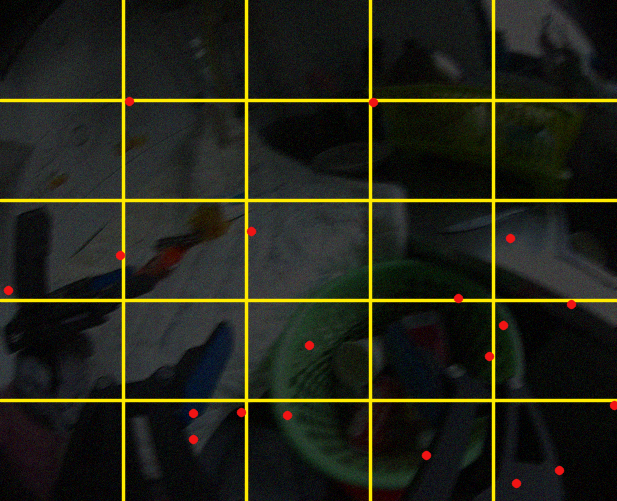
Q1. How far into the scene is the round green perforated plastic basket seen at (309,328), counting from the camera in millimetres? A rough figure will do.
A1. 291 mm

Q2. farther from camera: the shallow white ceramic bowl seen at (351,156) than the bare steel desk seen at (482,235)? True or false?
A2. True

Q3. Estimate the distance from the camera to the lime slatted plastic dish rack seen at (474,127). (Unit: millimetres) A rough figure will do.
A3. 285 mm

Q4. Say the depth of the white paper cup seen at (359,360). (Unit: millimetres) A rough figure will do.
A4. 308 mm

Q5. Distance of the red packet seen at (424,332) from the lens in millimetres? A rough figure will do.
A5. 268 mm

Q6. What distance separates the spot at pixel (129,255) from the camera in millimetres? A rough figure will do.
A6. 503 mm

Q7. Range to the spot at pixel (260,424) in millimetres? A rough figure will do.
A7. 348 mm

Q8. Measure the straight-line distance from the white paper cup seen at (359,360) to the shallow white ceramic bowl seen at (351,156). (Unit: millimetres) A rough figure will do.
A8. 462 mm

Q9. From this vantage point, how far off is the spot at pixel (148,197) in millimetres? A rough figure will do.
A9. 523 mm

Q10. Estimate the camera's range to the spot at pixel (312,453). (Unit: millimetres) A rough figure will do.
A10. 160 mm

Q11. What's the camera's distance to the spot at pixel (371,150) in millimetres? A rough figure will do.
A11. 526 mm

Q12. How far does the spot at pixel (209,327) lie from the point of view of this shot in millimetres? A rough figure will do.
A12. 256 mm

